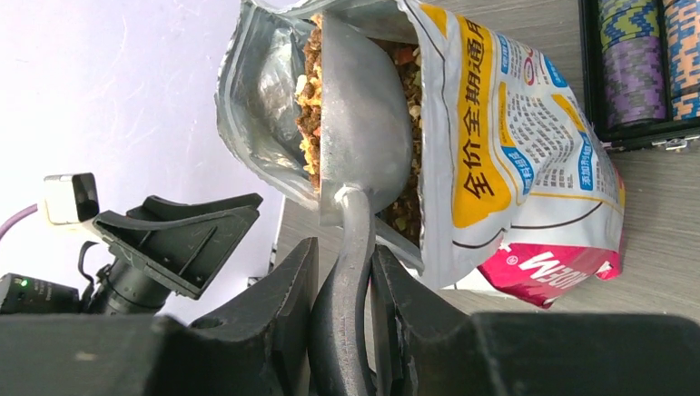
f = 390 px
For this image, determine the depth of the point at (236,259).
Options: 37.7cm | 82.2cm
82.2cm
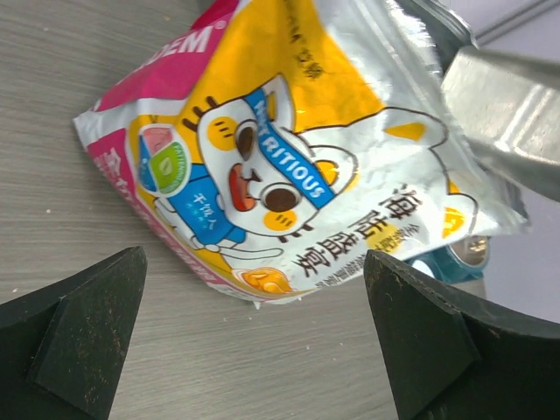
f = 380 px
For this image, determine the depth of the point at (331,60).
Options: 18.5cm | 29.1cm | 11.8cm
18.5cm
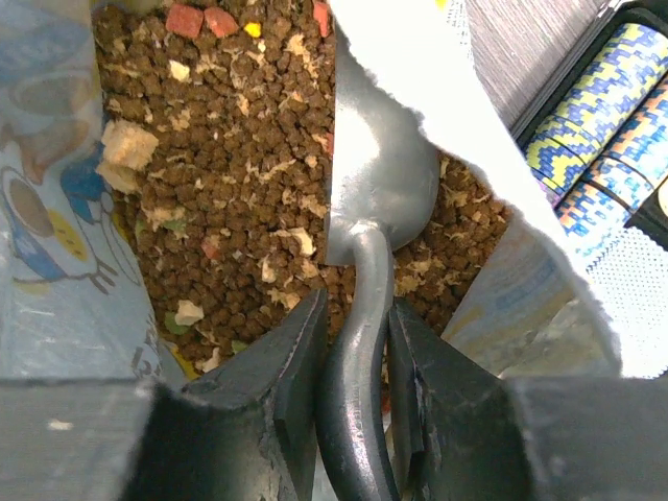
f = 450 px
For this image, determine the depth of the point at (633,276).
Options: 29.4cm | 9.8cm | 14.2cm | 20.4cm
29.4cm
